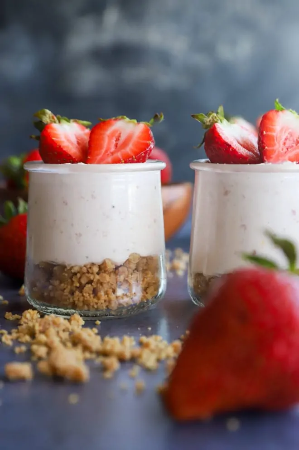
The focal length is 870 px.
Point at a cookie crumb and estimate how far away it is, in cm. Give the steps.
Position in the image: (18, 371)
Edge pixels: (4, 370), (32, 372)
Apparent size = sqrt((32 - 4)^2 + (372 - 370)^2) = 28 px
Real size ≈ 1.2 cm
Depth = focal length * real size / apparent size = 870 * 1.2 / 28 = 37.3 cm
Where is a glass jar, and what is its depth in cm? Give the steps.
Position in the image: (95, 238)
Edge pixels: (91, 317), (98, 165)
Apparent size = sqrt((98 - 91)^2 + (317 - 165)^2) = 152 px
Real size ≈ 7.9 cm
Depth = focal length * real size / apparent size = 870 * 7.9 / 152 = 45.2 cm
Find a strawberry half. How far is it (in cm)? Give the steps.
Position in the image: (121, 141)
Edge pixels: (88, 150), (162, 119)
Apparent size = sqrt((162 - 88)^2 + (150 - 119)^2) = 80 px
Real size ≈ 4.2 cm
Depth = focal length * real size / apparent size = 870 * 4.2 / 80 = 45.7 cm
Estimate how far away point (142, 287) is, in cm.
46.3
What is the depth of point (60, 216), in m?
0.45
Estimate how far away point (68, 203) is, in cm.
45.0
